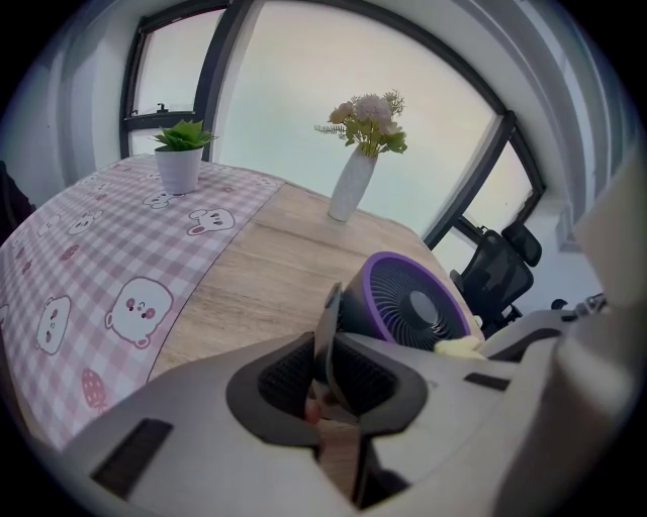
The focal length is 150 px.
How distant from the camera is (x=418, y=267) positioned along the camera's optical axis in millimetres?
162

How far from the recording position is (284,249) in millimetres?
246

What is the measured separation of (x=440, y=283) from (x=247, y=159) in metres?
1.080

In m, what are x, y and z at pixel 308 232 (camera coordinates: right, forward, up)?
(-0.028, 0.309, 0.052)

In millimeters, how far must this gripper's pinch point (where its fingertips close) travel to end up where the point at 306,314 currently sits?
75

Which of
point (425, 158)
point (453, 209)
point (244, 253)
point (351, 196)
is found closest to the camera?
point (244, 253)

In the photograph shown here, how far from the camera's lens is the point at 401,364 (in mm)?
62

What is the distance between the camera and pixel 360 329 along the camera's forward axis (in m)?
0.117

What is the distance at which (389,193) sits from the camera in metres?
0.881

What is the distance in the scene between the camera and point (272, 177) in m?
0.495

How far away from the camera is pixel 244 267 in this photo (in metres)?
0.193

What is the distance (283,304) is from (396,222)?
0.624m

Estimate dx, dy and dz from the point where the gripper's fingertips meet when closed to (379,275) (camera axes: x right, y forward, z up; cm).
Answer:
(5.0, 3.9, 3.6)

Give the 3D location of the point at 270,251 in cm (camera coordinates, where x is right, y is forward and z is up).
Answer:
(-8.2, 23.1, 1.0)

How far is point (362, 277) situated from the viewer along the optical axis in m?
0.128

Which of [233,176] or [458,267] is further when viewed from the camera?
[458,267]

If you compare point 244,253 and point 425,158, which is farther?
point 425,158

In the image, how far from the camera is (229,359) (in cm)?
6.5

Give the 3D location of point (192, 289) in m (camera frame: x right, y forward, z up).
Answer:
(-0.150, 0.143, -0.036)

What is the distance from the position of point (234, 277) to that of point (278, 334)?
91 mm

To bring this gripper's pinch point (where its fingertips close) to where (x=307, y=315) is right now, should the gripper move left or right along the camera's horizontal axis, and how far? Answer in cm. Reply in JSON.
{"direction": "left", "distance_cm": 2.6}

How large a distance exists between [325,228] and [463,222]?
1209mm

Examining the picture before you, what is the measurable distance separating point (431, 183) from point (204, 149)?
1430mm

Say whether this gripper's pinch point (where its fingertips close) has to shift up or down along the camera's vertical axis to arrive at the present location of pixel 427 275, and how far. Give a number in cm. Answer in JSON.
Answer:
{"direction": "up", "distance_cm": 3.2}

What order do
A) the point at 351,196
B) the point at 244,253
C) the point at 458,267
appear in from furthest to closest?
1. the point at 458,267
2. the point at 351,196
3. the point at 244,253

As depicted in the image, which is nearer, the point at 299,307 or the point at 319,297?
the point at 299,307

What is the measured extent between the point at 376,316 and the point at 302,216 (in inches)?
11.55
